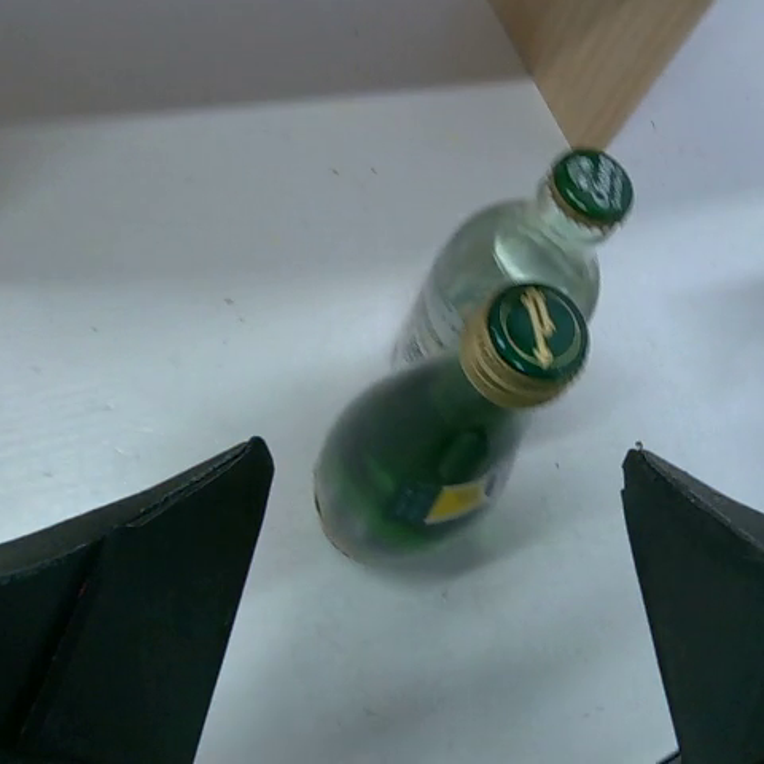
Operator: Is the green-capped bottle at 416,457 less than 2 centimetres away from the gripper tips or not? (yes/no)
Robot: No.
